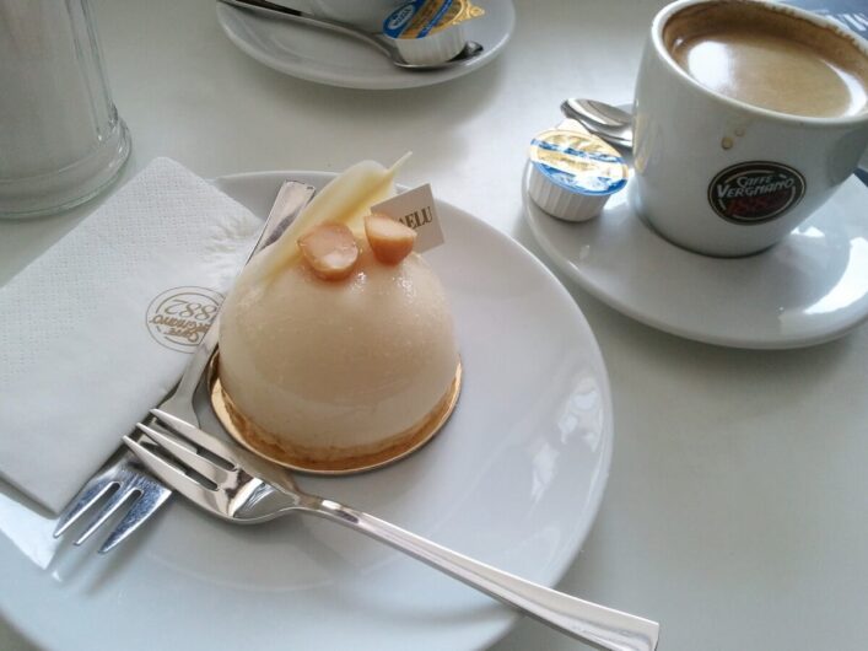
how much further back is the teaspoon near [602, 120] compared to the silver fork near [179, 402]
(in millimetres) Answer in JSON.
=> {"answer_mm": 107}
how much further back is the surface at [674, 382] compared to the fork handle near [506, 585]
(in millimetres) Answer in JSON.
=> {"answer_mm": 83}
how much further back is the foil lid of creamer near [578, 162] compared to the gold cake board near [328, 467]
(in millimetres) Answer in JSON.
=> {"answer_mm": 76}
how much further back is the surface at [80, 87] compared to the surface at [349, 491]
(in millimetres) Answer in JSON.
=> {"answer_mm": 79}
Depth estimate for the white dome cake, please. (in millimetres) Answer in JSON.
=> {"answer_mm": 314}
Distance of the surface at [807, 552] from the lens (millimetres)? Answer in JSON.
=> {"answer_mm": 324}
